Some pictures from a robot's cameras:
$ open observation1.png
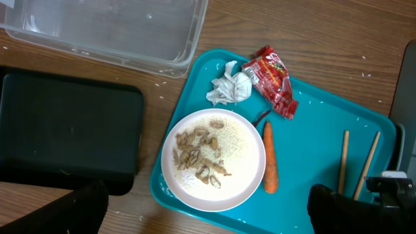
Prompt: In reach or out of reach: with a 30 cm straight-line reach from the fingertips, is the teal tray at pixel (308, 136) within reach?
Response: No.

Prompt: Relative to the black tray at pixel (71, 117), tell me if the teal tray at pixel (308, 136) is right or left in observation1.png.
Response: Right.

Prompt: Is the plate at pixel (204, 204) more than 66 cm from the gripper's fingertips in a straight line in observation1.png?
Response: No.

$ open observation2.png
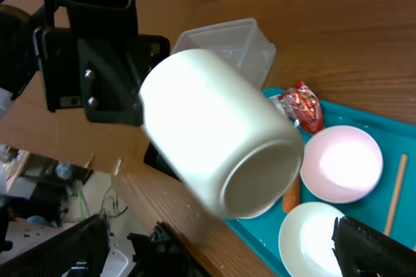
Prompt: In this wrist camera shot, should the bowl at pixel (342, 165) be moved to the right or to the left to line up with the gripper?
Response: Left.

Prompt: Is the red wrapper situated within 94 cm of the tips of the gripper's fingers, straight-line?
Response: Yes.

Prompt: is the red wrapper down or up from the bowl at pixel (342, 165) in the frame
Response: Up.

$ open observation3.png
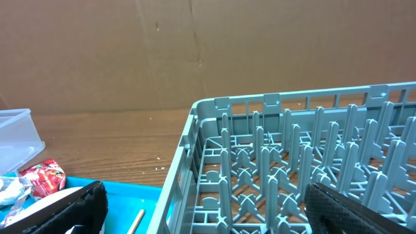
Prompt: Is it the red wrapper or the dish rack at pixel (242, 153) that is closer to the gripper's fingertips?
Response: The dish rack.

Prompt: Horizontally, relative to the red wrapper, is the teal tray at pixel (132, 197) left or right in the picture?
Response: Right.

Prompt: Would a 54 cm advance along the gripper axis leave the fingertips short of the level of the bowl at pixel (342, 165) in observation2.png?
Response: No.

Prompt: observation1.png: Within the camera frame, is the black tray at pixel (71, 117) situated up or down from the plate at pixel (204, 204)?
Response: Up.

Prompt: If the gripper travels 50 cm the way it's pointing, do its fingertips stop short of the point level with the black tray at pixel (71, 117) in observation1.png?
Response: No.

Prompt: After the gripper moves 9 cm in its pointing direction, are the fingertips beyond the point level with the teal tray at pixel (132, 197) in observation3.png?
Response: No.

